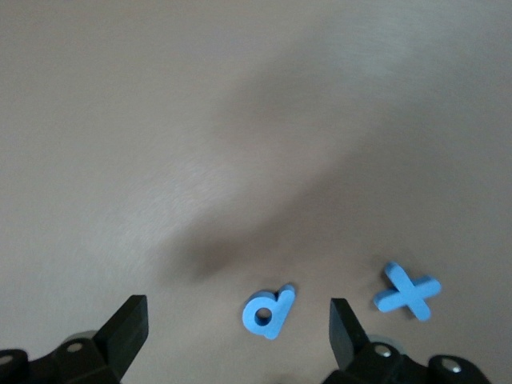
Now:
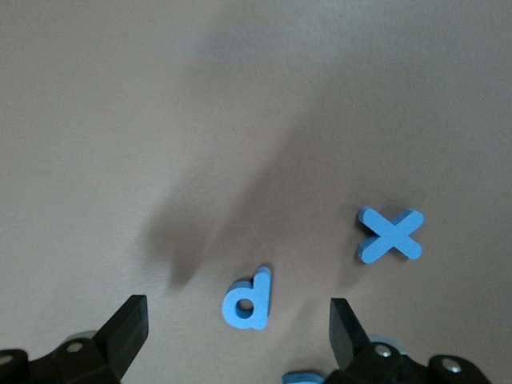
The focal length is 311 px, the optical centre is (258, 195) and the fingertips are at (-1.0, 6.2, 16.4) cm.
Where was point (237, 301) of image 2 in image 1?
[258, 309]
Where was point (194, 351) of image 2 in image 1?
[205, 350]
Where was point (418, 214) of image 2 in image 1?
[436, 284]
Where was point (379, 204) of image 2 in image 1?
[406, 264]
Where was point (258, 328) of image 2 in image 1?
[270, 337]
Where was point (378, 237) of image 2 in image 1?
[397, 291]
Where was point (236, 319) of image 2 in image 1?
[253, 325]
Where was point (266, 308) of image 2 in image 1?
[283, 322]
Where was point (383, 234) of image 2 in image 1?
[402, 290]
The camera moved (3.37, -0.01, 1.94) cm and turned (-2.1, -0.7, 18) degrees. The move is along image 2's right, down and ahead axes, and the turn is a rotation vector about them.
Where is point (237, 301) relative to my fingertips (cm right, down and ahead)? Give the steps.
Same point in image 1: (258, 309)
Lens distortion: small
Corrected for the turn = (258, 309) rotated by (2.1, 0.7, -18) degrees = (295, 290)
Shift in x = 295 − 237 = 58 px
Pixels from centre = 295 − 258 = 37 px
Depth = (focal length × move right − pixels from centre × move ahead) / shift = (311 × 3.37 − 37 × 1.94) / 58 = (1048.07 − 71.78) / 58 = 976.29 / 58 = 16.8 cm
Right of the camera = (x − centre x) × depth / focal length = (237 − 258) × 16.8 / 311 = -1.1 cm
Down from the camera = (y − centre y) × depth / focal length = (301 − 195) × 16.8 / 311 = 5.7 cm
Offset = (right, down, depth) − fingertips = (-1.1, 5.7, 16.8) − (-1.0, 6.2, 16.4) = (-0.1, -0.5, 0.4) cm
Is that point where the fingertips would close? maybe
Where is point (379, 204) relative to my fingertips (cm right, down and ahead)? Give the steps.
Same point in image 1: (406, 264)
Lens distortion: small
Corrected for the turn = (406, 264) rotated by (2.1, 0.7, -18) degrees = (422, 203)
Shift in x = 422 − 379 = 43 px
Pixels from centre = 422 − 258 = 164 px
Depth = (focal length × move right − pixels from centre × move ahead) / shift = (311 × 3.37 − 164 × 1.94) / 43 = (1048.07 − 318.16) / 43 = 729.91 / 43 = 17.0 cm
Right of the camera = (x − centre x) × depth / focal length = (379 − 258) × 17.0 / 311 = 6.6 cm
Down from the camera = (y − centre y) × depth / focal length = (204 − 195) × 17.0 / 311 = 0.5 cm
Offset = (right, down, depth) − fingertips = (6.6, 0.5, 17.0) − (-1.0, 6.2, 16.4) = (7.6, -5.7, 0.6) cm
Is that point where the fingertips would close? no
